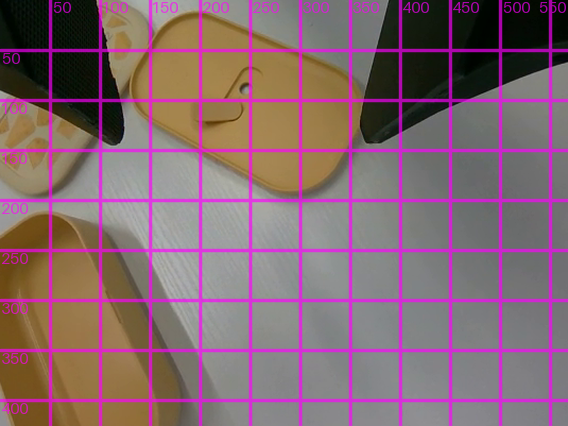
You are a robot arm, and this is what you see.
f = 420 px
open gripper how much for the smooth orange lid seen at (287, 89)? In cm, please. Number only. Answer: 10.3
